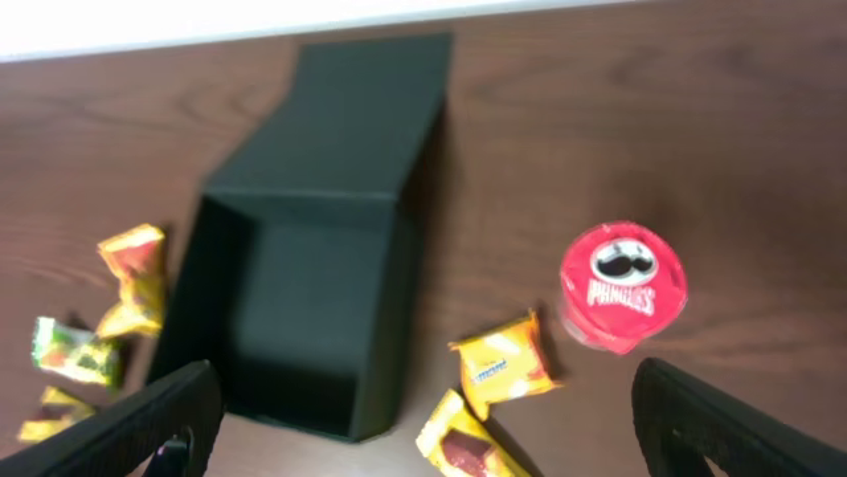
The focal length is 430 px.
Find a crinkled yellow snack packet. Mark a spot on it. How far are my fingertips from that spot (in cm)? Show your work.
Where the fingertips would meet: at (418, 394), depth ≈ 9.5 cm
Crinkled yellow snack packet: at (504, 372), depth ≈ 32.9 cm
Forward = object depth − fingertip depth = 32.9 − 9.5 = 23.4 cm
Right of the fingertips ≈ 6.6 cm
Down from the fingertips ≈ 7.0 cm
Straight-line distance = √(forward² + right² + down²) = √(23.4² + 6.6² + 7.0²) = 25.3 cm
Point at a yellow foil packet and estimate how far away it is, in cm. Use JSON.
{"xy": [457, 445], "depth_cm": 32.9}
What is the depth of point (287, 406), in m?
0.390
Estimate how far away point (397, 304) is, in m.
0.347
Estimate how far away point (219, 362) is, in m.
0.417
